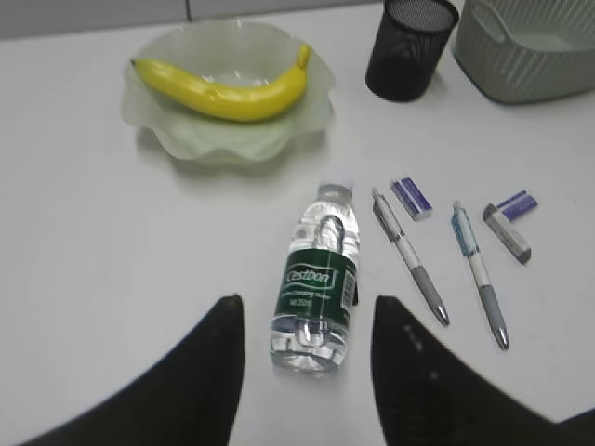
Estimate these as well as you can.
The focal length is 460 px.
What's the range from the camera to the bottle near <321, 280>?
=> About 13.6 inches from the camera.
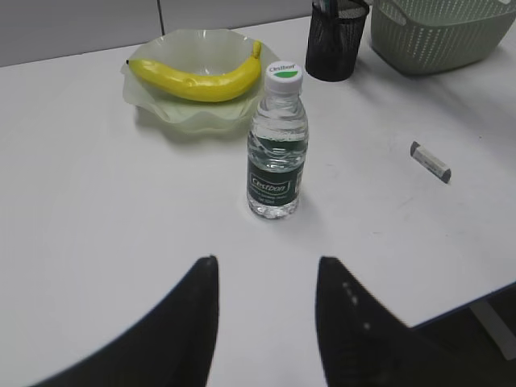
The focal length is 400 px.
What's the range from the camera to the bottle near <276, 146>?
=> About 14.0 inches from the camera.
